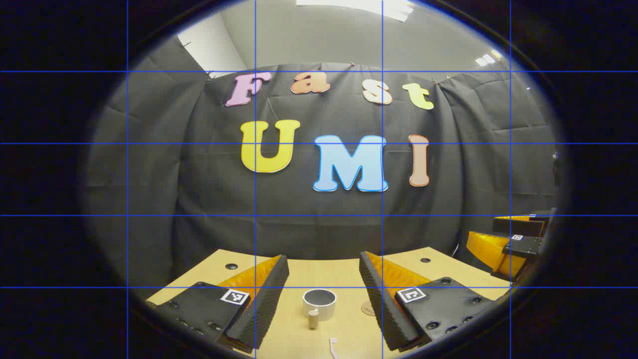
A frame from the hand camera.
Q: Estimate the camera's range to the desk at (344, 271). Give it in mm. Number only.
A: 576
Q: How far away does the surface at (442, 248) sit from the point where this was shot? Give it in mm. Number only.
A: 689
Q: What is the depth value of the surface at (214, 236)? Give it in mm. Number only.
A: 782
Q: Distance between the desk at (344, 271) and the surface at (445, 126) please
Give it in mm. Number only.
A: 970
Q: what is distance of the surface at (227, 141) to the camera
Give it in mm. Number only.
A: 776
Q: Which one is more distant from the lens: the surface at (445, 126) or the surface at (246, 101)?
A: surface at (246, 101)
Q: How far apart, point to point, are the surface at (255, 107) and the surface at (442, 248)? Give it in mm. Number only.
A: 1490
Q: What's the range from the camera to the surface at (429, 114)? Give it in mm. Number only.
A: 677
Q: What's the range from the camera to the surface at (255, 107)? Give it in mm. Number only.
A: 775
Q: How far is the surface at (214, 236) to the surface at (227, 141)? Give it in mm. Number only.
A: 656
